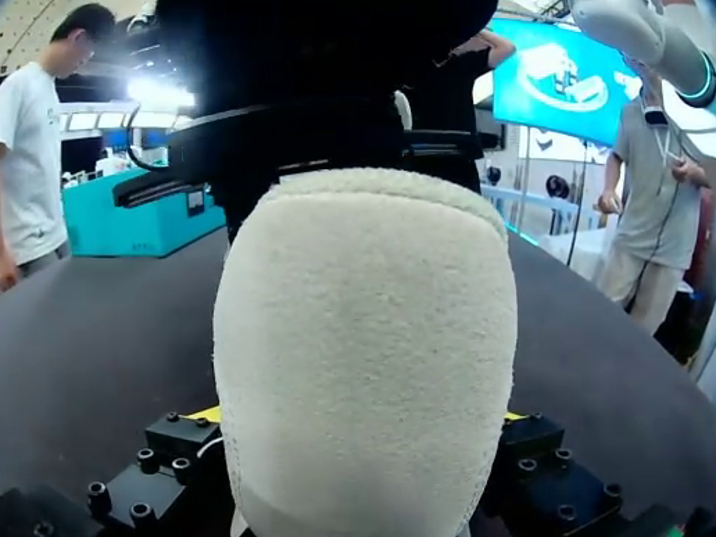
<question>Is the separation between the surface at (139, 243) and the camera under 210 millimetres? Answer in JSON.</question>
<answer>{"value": false}</answer>
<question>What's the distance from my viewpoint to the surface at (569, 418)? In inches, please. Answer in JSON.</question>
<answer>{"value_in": 5.1}</answer>
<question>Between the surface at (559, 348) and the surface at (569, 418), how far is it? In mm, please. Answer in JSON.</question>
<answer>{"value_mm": 85}</answer>
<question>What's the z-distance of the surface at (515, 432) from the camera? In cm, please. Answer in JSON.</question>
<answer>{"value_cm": 6.0}</answer>
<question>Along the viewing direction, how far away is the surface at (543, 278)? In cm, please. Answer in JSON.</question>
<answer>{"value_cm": 35.4}</answer>
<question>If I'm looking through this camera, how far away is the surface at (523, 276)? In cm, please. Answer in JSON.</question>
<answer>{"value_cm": 35.4}</answer>
